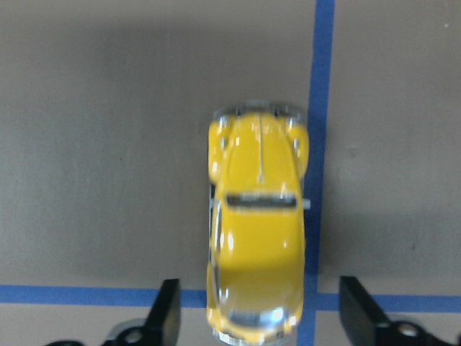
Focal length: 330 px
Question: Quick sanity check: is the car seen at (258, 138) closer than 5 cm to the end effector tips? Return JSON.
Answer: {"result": false}

